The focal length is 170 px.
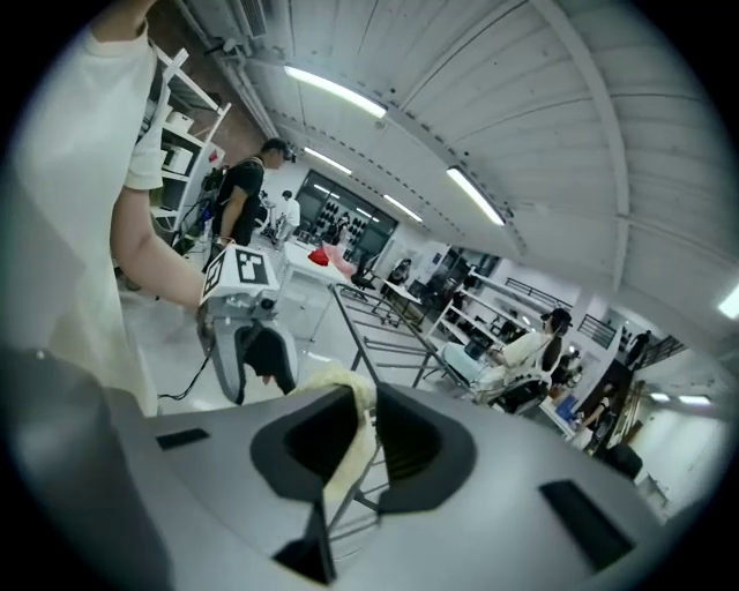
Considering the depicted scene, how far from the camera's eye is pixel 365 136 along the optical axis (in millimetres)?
2390

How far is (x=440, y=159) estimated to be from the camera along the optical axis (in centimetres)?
185.0

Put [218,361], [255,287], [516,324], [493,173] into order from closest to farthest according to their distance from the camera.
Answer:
1. [218,361]
2. [255,287]
3. [493,173]
4. [516,324]

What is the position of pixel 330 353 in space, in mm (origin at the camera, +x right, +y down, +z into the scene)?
(-473, 627, 1859)

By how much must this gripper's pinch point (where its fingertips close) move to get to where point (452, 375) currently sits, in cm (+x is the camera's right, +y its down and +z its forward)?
(34.7, 28.4, 57.0)

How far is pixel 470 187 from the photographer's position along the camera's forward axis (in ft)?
5.981

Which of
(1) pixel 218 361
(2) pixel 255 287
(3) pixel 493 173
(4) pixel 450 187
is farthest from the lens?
(4) pixel 450 187

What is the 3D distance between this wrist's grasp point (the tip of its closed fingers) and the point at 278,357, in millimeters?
173

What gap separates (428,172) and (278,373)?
11.587 feet

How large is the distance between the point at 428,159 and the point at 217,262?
316.8cm

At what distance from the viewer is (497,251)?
3.506 m

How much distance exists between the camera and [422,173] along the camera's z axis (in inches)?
109.68

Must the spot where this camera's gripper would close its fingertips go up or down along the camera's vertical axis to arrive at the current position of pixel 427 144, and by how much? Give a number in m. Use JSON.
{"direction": "up", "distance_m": 1.993}

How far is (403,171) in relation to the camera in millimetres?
3046

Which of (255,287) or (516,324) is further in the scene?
(516,324)

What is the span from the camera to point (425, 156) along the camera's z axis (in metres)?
2.211

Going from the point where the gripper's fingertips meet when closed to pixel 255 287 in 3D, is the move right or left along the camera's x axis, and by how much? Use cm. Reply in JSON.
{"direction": "left", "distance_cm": 14.6}

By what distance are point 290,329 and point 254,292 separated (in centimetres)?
186.2

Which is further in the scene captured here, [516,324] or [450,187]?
[450,187]

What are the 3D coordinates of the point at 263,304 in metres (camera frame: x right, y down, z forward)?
(-0.149, 0.009, 0.214)

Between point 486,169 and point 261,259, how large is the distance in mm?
2753

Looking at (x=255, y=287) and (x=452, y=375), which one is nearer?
(x=255, y=287)

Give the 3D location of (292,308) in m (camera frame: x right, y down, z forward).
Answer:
(-1.113, 0.153, 2.275)

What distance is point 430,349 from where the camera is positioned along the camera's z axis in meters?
0.803

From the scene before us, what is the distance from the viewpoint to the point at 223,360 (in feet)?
0.466

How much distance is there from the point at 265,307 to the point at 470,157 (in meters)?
2.740

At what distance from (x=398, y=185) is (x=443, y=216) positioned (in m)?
1.433
